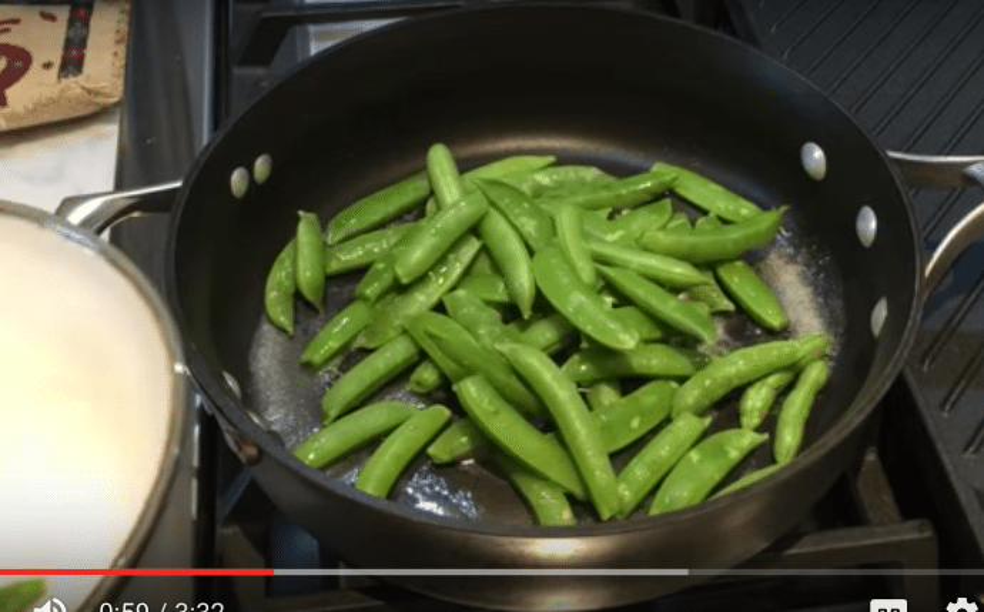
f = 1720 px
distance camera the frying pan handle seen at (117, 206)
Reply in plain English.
It's about 69.5 cm away.
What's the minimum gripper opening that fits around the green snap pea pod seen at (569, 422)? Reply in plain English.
Best guess: 1.4 cm.
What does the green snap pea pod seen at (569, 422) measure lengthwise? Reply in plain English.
Approximately 7.5 cm.
